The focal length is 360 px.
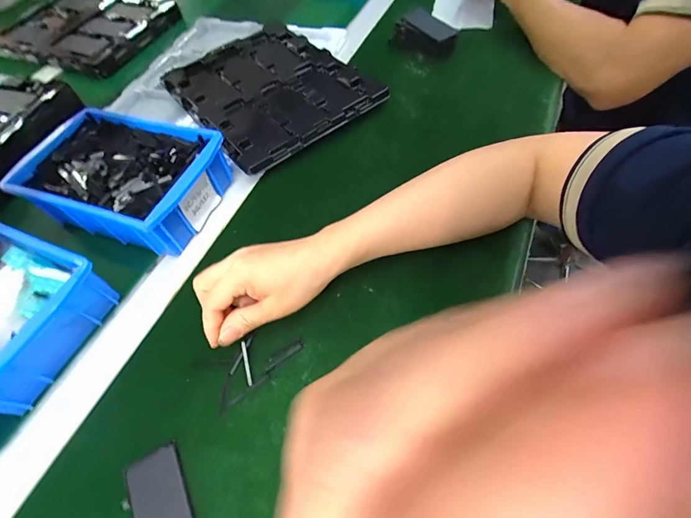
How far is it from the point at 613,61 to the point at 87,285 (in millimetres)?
591

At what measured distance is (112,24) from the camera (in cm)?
65.5

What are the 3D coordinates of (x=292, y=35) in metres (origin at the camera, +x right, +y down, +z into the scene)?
(-0.090, -0.379, 0.601)

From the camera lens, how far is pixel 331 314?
325mm

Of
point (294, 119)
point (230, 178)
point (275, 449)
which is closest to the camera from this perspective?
point (275, 449)

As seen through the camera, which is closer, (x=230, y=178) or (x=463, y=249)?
(x=463, y=249)

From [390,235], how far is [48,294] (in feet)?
1.061

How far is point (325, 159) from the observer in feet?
1.909

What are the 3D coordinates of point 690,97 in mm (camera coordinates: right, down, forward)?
(414, -193, 426)

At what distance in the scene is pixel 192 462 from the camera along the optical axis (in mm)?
274

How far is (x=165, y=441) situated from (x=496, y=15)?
0.730 m

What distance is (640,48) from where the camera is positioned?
38.8 centimetres

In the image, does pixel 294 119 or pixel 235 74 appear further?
pixel 235 74

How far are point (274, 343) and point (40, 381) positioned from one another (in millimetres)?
199

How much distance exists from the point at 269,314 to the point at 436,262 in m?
0.165

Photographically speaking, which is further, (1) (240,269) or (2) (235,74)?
(2) (235,74)

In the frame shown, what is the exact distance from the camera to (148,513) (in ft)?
0.841

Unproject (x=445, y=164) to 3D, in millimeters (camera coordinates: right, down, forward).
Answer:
(97, -92, 344)

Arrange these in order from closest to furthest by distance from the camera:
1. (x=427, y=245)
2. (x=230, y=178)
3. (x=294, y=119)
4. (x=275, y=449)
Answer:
(x=275, y=449), (x=427, y=245), (x=230, y=178), (x=294, y=119)

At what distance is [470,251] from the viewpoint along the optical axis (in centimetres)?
34.6

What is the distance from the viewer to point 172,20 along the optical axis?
2.362ft

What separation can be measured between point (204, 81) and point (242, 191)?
26.0 centimetres

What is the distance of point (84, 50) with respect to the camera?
63.4 cm
